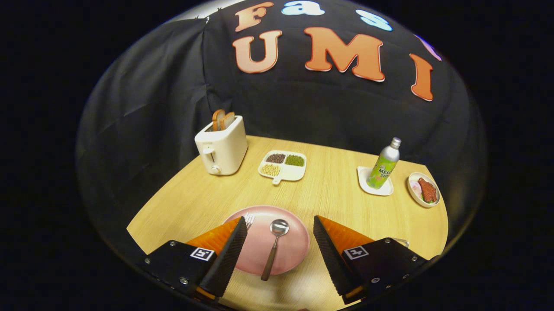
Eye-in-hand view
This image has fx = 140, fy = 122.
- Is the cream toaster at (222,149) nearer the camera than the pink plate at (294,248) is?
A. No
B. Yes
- A
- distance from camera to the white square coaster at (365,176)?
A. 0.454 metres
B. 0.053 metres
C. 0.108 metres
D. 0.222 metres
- A
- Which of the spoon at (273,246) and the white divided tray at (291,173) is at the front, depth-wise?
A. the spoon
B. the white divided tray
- A
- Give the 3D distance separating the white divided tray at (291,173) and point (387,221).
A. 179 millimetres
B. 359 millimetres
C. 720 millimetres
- B
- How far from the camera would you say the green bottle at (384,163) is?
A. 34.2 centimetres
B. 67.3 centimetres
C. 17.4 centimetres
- A
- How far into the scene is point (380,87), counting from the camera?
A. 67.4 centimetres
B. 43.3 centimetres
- B
